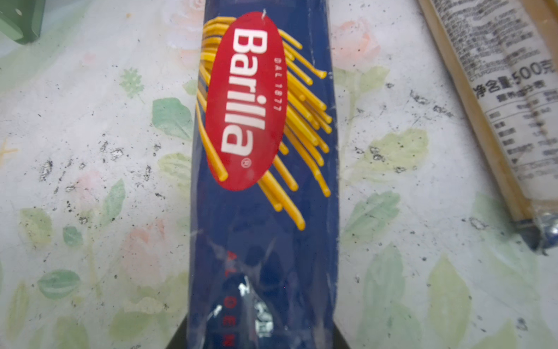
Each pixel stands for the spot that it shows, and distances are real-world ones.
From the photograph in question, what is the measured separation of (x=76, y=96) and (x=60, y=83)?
0.096ft

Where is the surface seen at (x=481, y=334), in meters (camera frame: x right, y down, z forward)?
(0.107, 0.080, 0.137)

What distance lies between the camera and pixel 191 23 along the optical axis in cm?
22.5

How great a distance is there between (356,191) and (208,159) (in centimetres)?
11.4

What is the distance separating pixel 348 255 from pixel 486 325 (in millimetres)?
75

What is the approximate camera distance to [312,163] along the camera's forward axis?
79 mm

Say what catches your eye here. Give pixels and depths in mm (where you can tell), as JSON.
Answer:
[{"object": "white label", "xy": [513, 95], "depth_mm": 148}, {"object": "dark blue Barilla packet", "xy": [263, 224]}]

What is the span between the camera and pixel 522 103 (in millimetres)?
146

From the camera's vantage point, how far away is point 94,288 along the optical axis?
6.41 inches

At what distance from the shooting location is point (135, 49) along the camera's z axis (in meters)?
0.224

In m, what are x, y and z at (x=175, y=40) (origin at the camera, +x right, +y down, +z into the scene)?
(-0.101, -0.121, 0.221)

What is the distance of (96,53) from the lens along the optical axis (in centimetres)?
23.0

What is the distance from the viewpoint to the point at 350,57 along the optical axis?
19.3 cm

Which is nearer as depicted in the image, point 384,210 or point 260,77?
point 260,77

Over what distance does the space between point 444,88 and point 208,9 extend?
0.165 m

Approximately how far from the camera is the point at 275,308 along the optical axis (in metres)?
0.059

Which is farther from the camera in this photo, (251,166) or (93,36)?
(93,36)

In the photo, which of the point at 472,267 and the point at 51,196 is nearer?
the point at 472,267
